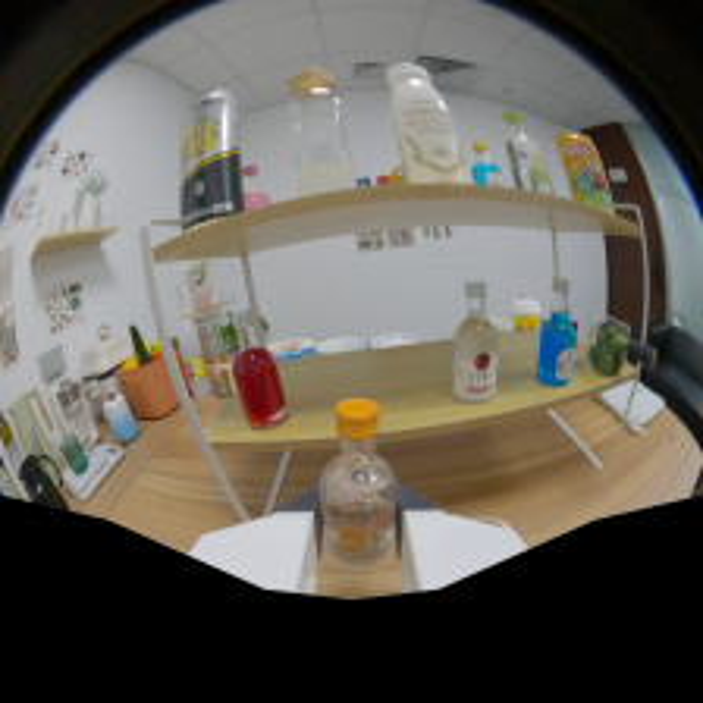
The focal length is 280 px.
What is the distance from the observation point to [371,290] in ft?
6.463

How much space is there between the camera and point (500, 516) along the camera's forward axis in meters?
0.244

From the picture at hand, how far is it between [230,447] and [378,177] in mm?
2028

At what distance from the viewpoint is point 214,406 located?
626 mm

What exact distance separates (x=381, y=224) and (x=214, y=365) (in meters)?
0.555

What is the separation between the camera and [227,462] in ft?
1.358

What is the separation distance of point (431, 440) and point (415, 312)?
1.704 meters

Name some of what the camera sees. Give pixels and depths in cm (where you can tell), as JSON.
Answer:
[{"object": "red bottle", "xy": [258, 387], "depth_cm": 21.0}, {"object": "clear bottle", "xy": [356, 500]}, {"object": "wooden tabletop", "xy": [519, 456], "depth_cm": 32.7}, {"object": "blue bottle", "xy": [557, 349], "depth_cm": 19.4}, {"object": "two-tier shelf", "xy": [393, 393], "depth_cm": 25.3}]

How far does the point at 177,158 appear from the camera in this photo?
3.261 ft

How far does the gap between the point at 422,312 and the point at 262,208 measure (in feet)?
6.460

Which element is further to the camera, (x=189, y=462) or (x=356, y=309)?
(x=356, y=309)

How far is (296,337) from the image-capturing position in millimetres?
2109

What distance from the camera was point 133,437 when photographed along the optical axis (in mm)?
477

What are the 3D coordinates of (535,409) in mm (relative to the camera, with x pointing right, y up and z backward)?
(155, -48, -191)

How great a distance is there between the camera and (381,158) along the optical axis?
1.638 meters

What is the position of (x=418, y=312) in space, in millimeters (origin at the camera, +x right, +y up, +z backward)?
(508, 311, -2014)

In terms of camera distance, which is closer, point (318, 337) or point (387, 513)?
point (387, 513)

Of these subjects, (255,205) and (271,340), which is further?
(271,340)
